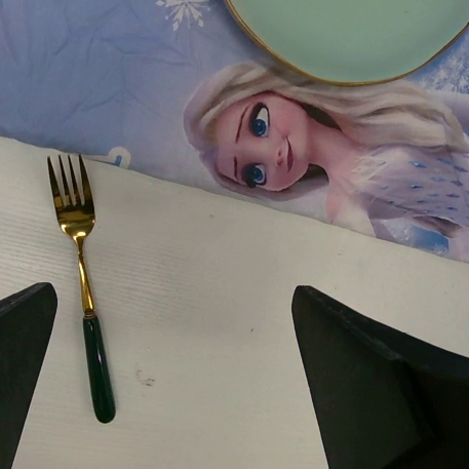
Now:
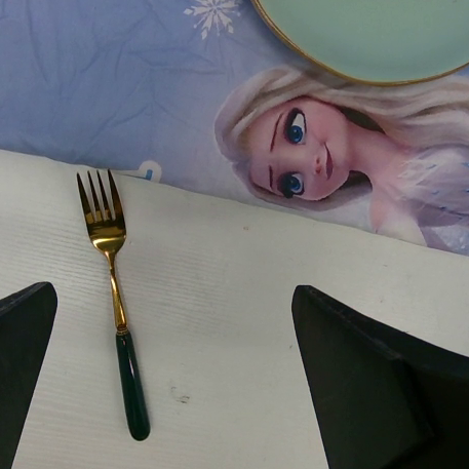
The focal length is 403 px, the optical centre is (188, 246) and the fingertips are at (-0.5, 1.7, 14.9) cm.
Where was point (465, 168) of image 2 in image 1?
[411, 166]
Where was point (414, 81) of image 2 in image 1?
[369, 83]
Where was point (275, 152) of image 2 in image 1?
[240, 143]
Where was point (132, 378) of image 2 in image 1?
[98, 363]
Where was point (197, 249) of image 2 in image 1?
[164, 236]
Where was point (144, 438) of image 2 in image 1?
[109, 421]
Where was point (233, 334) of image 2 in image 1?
[198, 318]
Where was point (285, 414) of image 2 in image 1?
[246, 396]
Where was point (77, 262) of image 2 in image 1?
[45, 246]
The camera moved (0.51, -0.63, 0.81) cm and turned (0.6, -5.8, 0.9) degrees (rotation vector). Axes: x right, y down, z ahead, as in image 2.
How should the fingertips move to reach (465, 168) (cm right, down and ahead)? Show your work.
In image 1: (411, 166)
Lens distortion: small
With the camera's turn undone = (411, 166) rotated by (-0.6, 5.8, -0.9) degrees = (466, 161)
Shift in y = 161 - 168 = -7 px, too small to triangulate
Estimated depth: about 26.1 cm
Right of the camera: about 18.2 cm
Down from the camera: about -5.1 cm
From the fingertips = (right, down, depth) - fingertips = (18.2, -5.1, 26.1) - (-0.5, 1.7, 14.9) = (18.7, -6.8, 11.2) cm
Is that point where the fingertips would close? no
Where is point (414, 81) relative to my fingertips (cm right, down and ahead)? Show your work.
In image 1: (369, 83)
Lens distortion: small
With the camera's turn undone = (369, 83) rotated by (-0.6, 5.8, -0.9) degrees = (417, 76)
Shift in y = 76 - 81 = -5 px, too small to triangulate
Estimated depth: about 22.7 cm
Right of the camera: about 12.9 cm
Down from the camera: about -9.5 cm
From the fingertips = (right, down, depth) - fingertips = (12.9, -9.5, 22.7) - (-0.5, 1.7, 14.9) = (13.4, -11.2, 7.8) cm
Is that point where the fingertips would close? no
